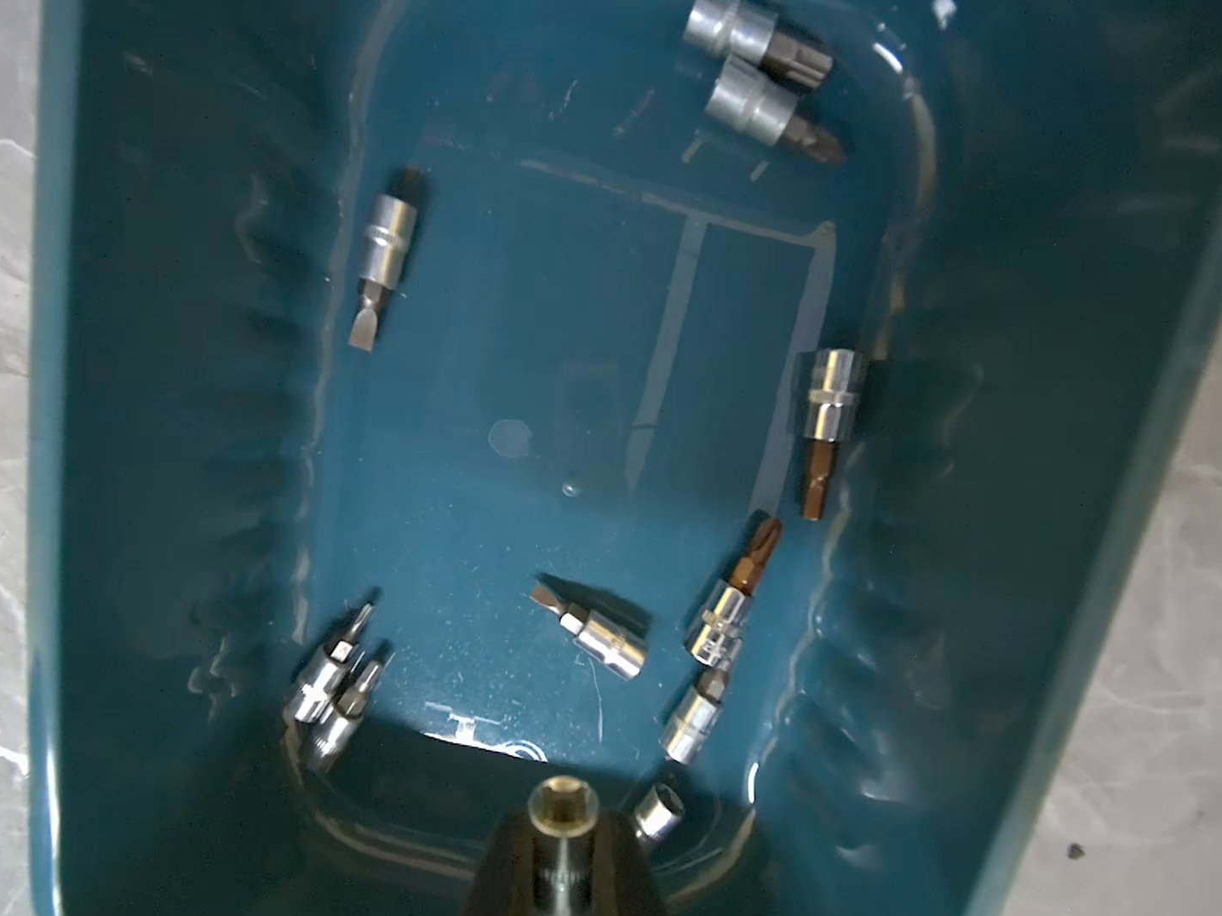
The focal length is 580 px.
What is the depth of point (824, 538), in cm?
14.6
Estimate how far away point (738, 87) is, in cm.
12.7
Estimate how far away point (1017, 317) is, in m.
0.104
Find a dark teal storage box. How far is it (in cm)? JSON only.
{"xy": [259, 470], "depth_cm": 13.9}
